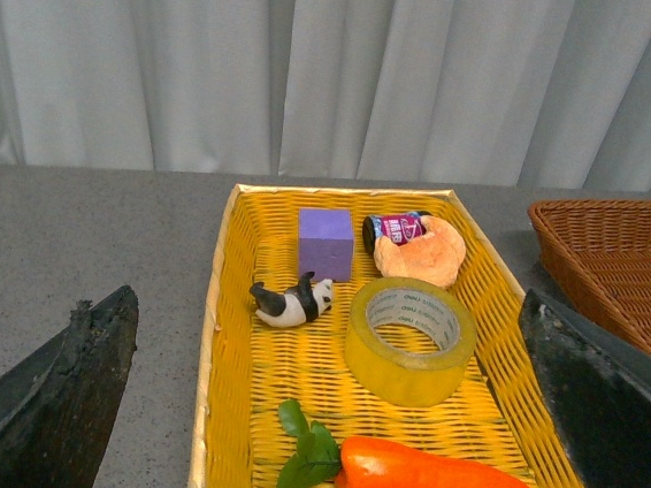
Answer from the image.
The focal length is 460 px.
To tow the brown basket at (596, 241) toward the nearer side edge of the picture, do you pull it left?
No
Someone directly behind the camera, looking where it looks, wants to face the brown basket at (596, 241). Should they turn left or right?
Right
